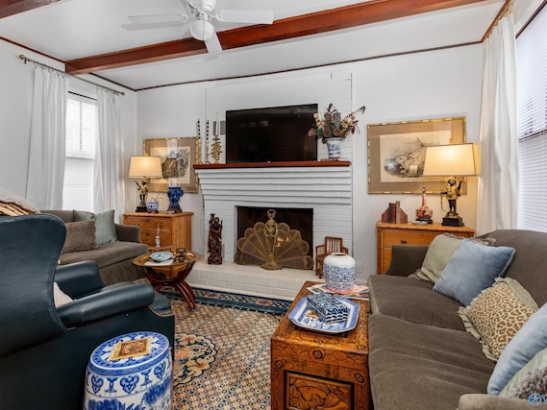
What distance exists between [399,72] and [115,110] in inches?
144

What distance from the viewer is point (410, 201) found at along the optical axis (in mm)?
3403

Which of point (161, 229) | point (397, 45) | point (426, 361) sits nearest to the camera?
point (426, 361)

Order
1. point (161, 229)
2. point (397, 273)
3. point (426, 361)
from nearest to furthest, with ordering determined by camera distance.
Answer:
point (426, 361)
point (397, 273)
point (161, 229)

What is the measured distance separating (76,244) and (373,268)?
3170 mm

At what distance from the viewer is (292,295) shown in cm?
321

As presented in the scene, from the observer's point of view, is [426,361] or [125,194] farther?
[125,194]

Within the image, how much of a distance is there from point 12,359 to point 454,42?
4.15m

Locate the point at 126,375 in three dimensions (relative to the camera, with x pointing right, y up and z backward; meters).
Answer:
(-0.59, -0.69, -1.23)

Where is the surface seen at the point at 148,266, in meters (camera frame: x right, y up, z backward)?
(-1.08, -0.53, -2.65)

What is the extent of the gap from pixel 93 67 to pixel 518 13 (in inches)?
163

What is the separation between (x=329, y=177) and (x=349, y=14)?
1547 mm

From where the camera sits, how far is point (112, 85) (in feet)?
13.9

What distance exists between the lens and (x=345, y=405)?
4.19 feet

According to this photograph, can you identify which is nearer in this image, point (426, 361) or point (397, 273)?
point (426, 361)

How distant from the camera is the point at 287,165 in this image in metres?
3.48

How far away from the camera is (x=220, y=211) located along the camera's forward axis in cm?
404

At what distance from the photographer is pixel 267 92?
3886 mm

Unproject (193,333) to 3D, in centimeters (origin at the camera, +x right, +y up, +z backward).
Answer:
(-61, -99, -235)

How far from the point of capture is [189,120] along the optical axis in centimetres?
428

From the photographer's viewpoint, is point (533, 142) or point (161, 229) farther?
point (161, 229)

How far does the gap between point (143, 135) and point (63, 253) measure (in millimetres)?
2183

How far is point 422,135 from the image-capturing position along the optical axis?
3.32m
